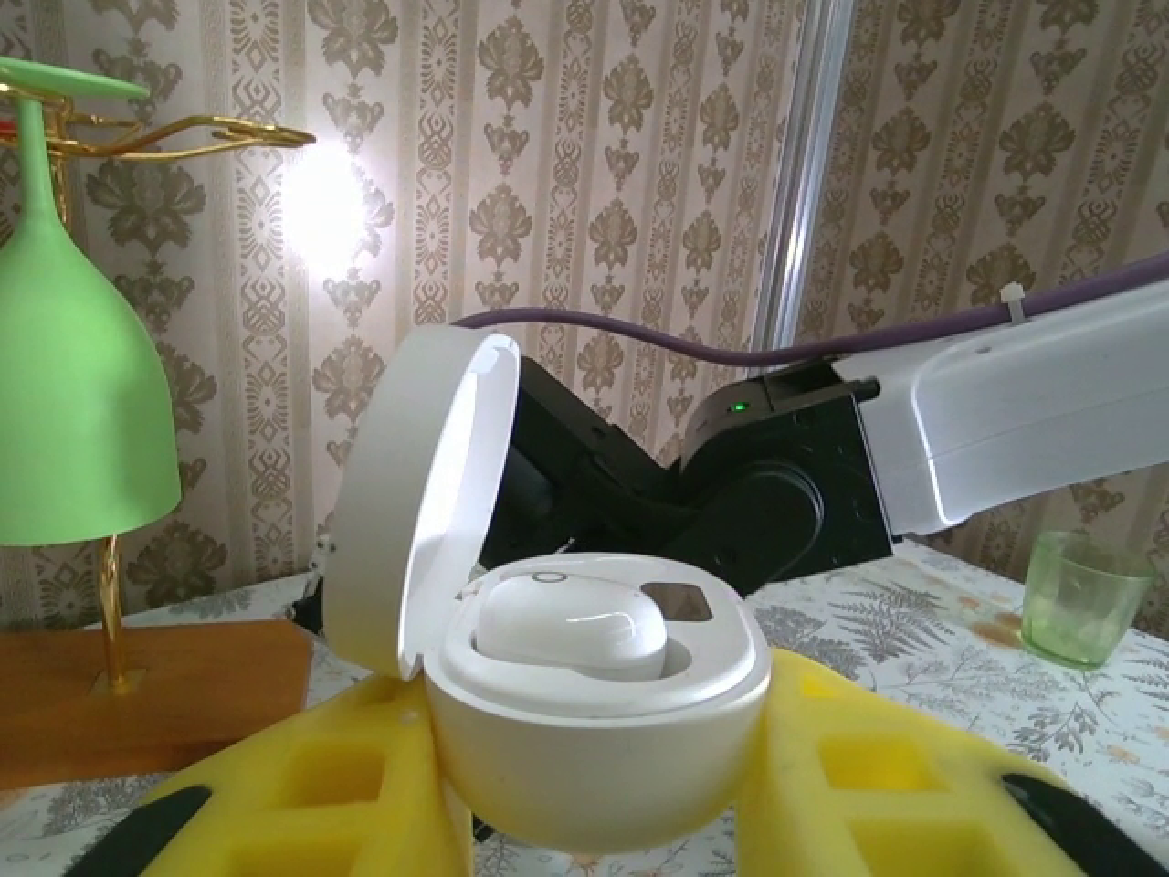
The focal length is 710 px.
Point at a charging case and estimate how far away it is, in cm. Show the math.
Location: (578, 762)
Edge pixels: (360, 427), (707, 820)
Apparent size = sqrt((707 - 360)**2 + (820 - 427)**2) = 524 px
Actual size ~ 5.2 cm
Distance = focal length * actual size / apparent size = 710 * 5.2 / 524 = 7.0 cm
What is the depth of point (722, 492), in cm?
22.3
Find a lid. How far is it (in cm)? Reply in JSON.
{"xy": [424, 466], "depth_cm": 6.4}
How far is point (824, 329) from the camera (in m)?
0.911
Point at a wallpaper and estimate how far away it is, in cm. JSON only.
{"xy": [570, 154], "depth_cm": 68.2}
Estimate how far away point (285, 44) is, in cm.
49.8
